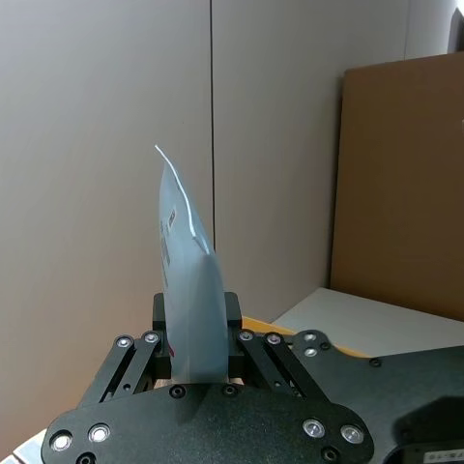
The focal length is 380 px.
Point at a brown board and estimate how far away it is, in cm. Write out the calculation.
Position in the image: (412, 246)
Edge pixels: (411, 60), (411, 307)
Size in the image = 307 - 60 = 247 px
True size: about 51.2 cm
Depth = focal length * true size / size in the image = 380 * 51.2 / 247 = 78.8 cm
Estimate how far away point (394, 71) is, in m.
0.758
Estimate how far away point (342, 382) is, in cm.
17.9
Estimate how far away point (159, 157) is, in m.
0.485
